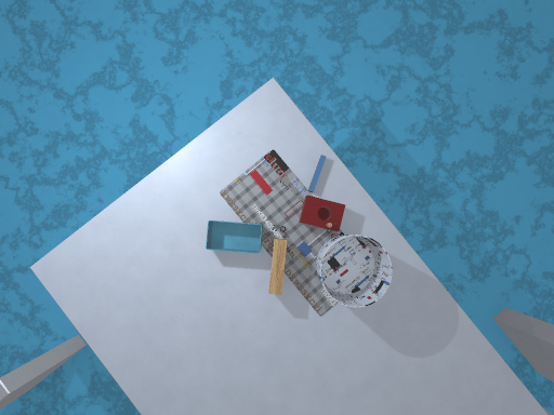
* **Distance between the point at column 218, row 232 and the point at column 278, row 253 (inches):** 9
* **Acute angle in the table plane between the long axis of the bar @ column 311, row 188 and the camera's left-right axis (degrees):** 70
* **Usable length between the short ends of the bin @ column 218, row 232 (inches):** 6
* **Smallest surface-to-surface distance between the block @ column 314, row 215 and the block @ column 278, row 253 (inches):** 3
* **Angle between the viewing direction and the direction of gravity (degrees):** 3
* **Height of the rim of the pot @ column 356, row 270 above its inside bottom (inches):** 6
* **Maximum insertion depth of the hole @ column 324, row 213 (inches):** 2
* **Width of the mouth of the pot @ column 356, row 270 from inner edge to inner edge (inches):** 8
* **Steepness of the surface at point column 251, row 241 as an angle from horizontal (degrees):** 0
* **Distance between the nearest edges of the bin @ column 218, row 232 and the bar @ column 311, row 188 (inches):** 7
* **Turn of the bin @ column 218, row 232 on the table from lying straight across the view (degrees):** 4
